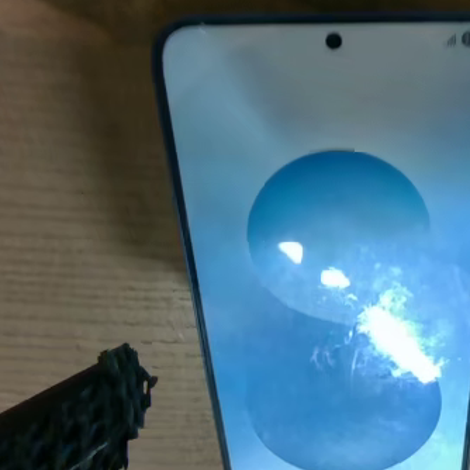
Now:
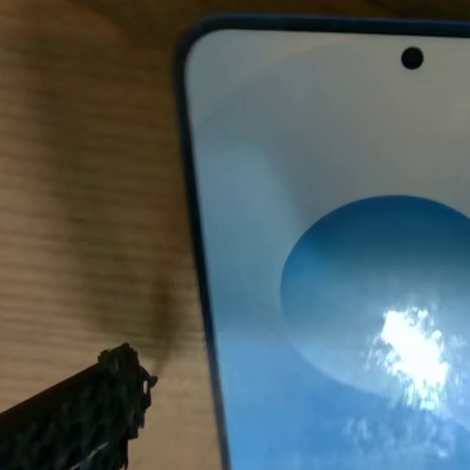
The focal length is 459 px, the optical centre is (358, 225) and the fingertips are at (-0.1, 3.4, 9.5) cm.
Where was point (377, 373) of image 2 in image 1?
[334, 305]
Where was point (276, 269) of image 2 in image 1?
[243, 218]
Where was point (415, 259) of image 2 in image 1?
[354, 205]
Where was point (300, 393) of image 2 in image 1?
[272, 328]
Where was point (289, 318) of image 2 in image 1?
[257, 262]
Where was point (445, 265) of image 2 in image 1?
[378, 208]
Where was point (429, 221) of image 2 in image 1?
[362, 171]
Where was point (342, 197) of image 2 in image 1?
[291, 154]
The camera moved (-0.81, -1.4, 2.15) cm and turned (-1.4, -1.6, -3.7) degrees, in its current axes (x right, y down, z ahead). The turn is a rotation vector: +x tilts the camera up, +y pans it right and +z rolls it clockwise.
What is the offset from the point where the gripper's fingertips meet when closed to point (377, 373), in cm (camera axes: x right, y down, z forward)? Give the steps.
Match in image 1: (334, 305)
Lens distortion: small
Without the rotation = (334, 305) rotated by (1.4, 1.6, 3.7) degrees = (342, 292)
Shift in y = 292 - 373 = -81 px
Pixels from centre = 292 - 225 = 67 px
Depth = (focal length × move down - pixels from centre × move ahead) / shift = (459 × (-1.4) - 67 × 2.15) / (-81) = (-642.6 - 144.05) / (-81) = -786.65 / (-81) = 9.7 cm
Right of the camera = (x - centre x) × depth / focal length = (377 - 358) × 9.7 / 459 = 0.4 cm
Down from the camera = (y - centre y) × depth / focal length = (373 - 225) × 9.7 / 459 = 3.1 cm
Offset = (right, down, depth) - fingertips = (0.4, 3.1, 9.7) - (-0.1, 3.4, 9.5) = (0.5, -0.3, 0.2) cm
Would the fingertips close on that exact spot? yes
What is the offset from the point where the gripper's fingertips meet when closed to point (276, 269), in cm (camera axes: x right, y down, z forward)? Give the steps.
Match in image 1: (243, 218)
Lens distortion: small
Without the rotation = (243, 218) rotated by (1.4, 1.6, 3.7) degrees = (257, 200)
Shift in y = 200 - 269 = -69 px
Pixels from centre = 200 - 225 = -25 px
Depth = (focal length × move down - pixels from centre × move ahead) / shift = (459 × (-1.4) - (-25) × 2.15) / (-69) = (-642.6 - (-53.75)) / (-69) = -588.85 / (-69) = 8.5 cm
Right of the camera = (x - centre x) × depth / focal length = (276 - 358) × 8.5 / 459 = -1.5 cm
Down from the camera = (y - centre y) × depth / focal length = (269 - 225) × 8.5 / 459 = 0.8 cm
Offset = (right, down, depth) - fingertips = (-1.5, 0.8, 8.5) - (-0.1, 3.4, 9.5) = (-1.4, -2.6, -1.0) cm
Would the fingertips close on that exact spot? no
